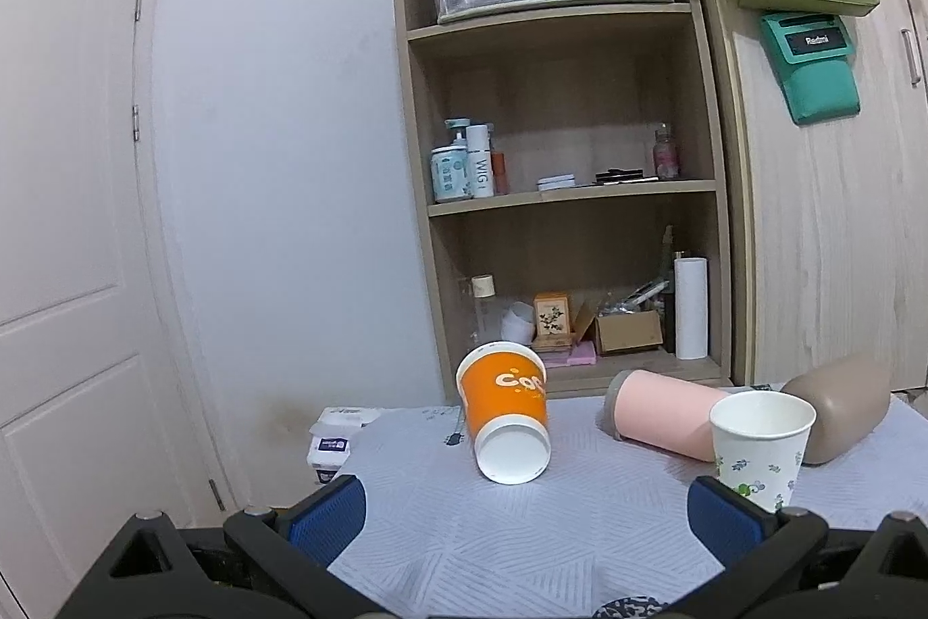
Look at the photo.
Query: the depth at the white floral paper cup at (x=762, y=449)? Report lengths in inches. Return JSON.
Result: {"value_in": 10.7}
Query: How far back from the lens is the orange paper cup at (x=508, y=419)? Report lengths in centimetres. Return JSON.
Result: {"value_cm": 37.9}
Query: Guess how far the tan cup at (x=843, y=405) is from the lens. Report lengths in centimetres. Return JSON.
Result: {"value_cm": 33.2}
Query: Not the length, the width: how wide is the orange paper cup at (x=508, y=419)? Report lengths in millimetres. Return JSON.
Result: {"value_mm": 68}
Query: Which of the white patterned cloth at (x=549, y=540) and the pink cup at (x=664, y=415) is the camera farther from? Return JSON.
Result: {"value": "pink cup"}
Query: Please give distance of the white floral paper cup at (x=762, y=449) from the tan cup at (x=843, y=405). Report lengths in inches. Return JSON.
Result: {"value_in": 4.8}
